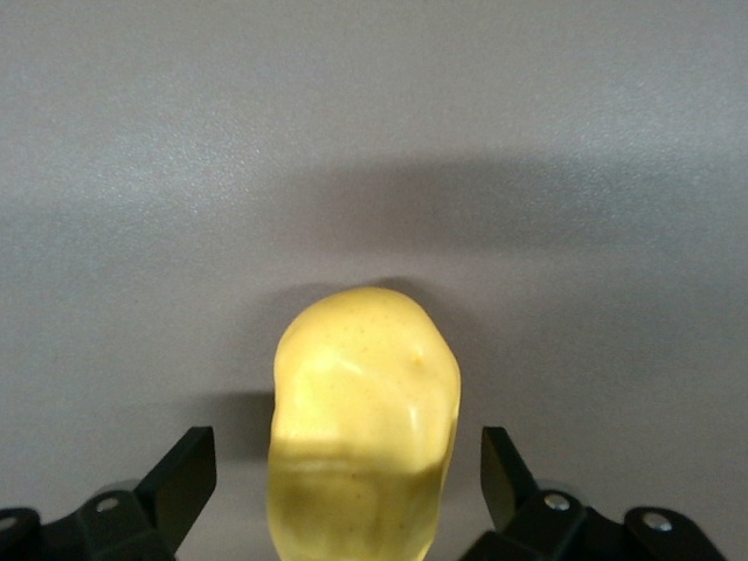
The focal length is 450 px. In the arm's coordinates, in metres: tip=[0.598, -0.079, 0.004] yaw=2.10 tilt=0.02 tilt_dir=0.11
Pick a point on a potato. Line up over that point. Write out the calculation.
Potato: pixel (365, 397)
Going straight down, the gripper lands at: (349, 456)
Offset right in the image: about 0.008 m
Offset up in the image: about 0.035 m
Image right, in the arm's axes = (cos(yaw), sin(yaw)) = (cos(2.10), sin(2.10)) = (-0.505, 0.863)
Image up, in the arm's axes = (-sin(yaw), cos(yaw)) = (-0.863, -0.505)
Move = offset right * image right + offset up * image up = 0.008 * (-0.505, 0.863) + 0.035 * (-0.863, -0.505) = (-0.034, -0.011) m
New position = tip + move = (0.598, -0.079) + (-0.034, -0.011) = (0.564, -0.090) m
Length of the move = sqrt((-0.034)^2 + (-0.011)^2) = 0.036 m
Lined up before moving (within 0.02 m)? 0.036 >= 0.02, so no
